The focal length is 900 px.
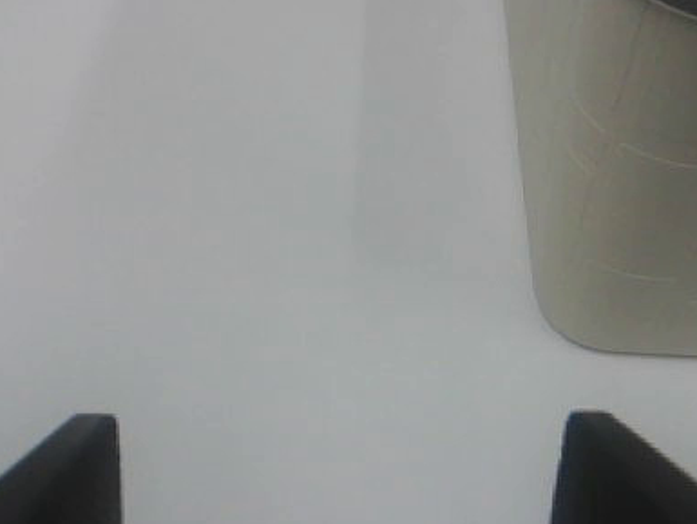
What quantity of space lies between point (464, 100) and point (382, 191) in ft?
0.28

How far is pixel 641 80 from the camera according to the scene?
297mm

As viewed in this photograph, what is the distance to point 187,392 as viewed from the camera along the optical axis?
398mm

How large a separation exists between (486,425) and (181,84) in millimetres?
267

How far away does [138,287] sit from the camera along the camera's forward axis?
1.418 ft

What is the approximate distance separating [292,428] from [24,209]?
187 mm

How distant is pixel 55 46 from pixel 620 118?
1.185 ft

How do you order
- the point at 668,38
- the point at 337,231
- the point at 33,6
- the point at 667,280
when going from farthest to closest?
the point at 33,6
the point at 337,231
the point at 667,280
the point at 668,38

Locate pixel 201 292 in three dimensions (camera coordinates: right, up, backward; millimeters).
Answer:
(-70, -15, -431)

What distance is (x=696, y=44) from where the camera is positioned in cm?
27.5

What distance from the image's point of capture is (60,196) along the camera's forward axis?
46.7cm

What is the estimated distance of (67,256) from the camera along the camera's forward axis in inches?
17.45

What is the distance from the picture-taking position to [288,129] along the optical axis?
500 millimetres

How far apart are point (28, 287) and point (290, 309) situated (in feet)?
0.41

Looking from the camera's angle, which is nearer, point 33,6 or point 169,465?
point 169,465

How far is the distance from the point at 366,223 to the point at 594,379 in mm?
134

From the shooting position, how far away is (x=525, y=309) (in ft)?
1.40

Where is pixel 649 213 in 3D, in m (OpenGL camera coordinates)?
(0.111, 0.018, -0.336)

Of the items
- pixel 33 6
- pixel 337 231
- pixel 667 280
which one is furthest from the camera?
pixel 33 6

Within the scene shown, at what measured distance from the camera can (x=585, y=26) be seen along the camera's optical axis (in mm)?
314

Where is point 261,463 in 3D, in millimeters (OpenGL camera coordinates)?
(-36, -84, -379)

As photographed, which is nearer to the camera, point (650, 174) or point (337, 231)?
point (650, 174)
